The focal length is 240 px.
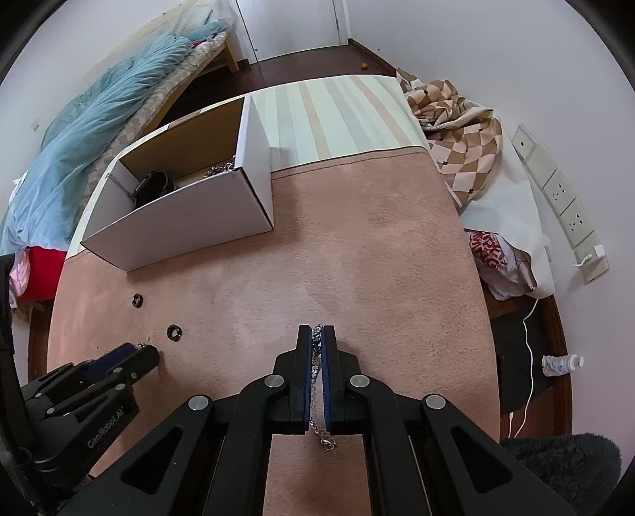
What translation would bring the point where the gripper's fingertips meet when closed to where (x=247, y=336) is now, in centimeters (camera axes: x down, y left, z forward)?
(1.0, 4.9, 3.3)

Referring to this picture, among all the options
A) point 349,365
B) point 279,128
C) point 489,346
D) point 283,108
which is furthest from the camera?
point 283,108

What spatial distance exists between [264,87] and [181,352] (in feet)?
5.619

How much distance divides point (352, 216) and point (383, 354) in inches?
4.19

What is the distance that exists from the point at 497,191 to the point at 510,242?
0.183m

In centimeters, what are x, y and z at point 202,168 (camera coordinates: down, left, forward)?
(-11.7, 13.2, 24.5)

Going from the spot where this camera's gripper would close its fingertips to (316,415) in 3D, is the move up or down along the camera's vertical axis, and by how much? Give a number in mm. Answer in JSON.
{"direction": "down", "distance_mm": 54}

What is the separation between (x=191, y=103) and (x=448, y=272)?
6.880 feet

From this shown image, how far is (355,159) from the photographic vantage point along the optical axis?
215 millimetres

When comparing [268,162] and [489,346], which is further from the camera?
[268,162]

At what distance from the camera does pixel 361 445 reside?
12.1 centimetres

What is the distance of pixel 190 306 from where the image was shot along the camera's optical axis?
0.179 meters

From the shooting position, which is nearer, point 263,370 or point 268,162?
point 263,370

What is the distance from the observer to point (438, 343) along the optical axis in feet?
0.458

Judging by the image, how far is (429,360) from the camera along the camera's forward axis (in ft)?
0.447

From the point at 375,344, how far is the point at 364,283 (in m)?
0.042

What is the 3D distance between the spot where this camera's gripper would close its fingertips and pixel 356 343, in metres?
0.034

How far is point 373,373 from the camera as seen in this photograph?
0.140m

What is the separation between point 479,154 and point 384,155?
468 millimetres

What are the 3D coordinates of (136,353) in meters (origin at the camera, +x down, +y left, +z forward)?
(0.062, 0.132, 0.137)

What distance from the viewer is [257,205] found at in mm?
164

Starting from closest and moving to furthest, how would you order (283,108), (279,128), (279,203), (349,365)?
(349,365) → (279,203) → (279,128) → (283,108)

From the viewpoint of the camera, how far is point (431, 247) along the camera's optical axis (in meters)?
0.167

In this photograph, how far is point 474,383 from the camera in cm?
12.3

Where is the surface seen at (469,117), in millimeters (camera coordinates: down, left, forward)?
(-413, -416, 468)

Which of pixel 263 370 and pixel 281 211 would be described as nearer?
pixel 263 370

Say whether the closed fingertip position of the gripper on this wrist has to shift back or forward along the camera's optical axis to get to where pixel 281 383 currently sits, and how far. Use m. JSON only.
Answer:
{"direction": "back", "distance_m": 0.058}
